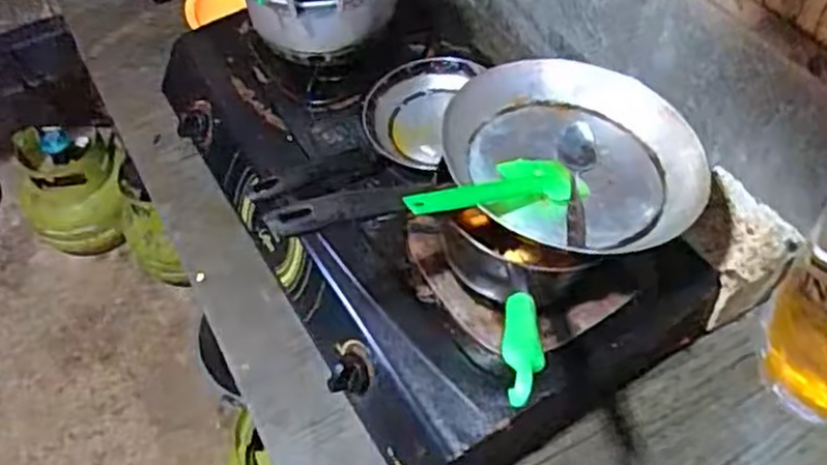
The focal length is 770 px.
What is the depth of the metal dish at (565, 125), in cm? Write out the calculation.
Edges: (445, 159), (708, 159)
Real span ≈ 25.7 cm
Span in pixels = 708 - 445 = 263 px
Depth = focal length · real span / span in pixels = 770 · 25.7 / 263 = 75.2 cm
